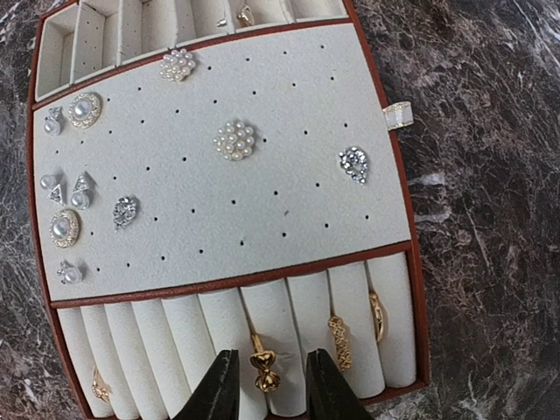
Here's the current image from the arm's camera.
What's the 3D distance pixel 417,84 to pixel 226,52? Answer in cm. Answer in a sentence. A straight line from pixel 417,84 to pixel 226,52 would be 9.0 centimetres long.
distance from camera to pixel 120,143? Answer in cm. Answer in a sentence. Pixel 120,143 has a depth from the camera of 10.2 centimetres.
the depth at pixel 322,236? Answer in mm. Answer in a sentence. Pixel 322,236 is at a depth of 99 millimetres.
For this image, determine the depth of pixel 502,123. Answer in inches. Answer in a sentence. Seen from the camera, pixel 502,123 lies at a depth of 4.8 inches.
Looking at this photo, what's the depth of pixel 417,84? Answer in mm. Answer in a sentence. Pixel 417,84 sits 124 millimetres from the camera.
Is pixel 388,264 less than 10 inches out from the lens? yes
